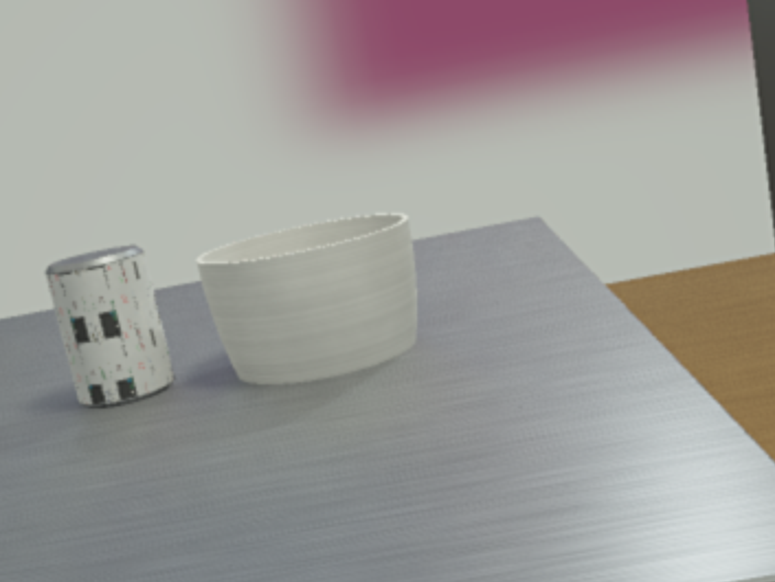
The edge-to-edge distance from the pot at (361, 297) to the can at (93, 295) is 3.9 cm.
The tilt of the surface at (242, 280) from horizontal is 88°.
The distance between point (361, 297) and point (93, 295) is 19.7 cm.
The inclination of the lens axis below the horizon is 10°.
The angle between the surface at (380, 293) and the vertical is 6°.
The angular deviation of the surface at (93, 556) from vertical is 90°.
